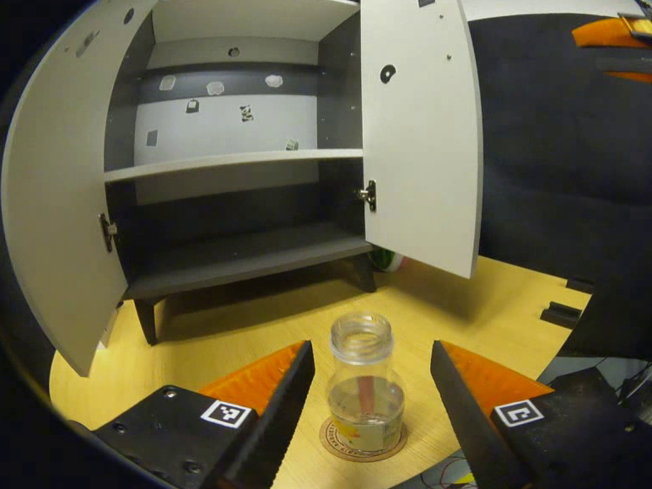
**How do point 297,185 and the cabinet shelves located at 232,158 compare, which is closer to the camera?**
Pretty sure it's the cabinet shelves located at 232,158.

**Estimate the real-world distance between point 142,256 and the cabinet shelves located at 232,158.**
About 0.360 m.

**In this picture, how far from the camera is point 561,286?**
The camera is 0.427 m from point 561,286.

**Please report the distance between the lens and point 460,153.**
Its depth is about 0.274 m.

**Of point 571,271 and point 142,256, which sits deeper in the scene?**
It's point 571,271.

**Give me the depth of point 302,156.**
I'd estimate 0.411 m.

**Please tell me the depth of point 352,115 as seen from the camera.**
The camera is 0.493 m from point 352,115.

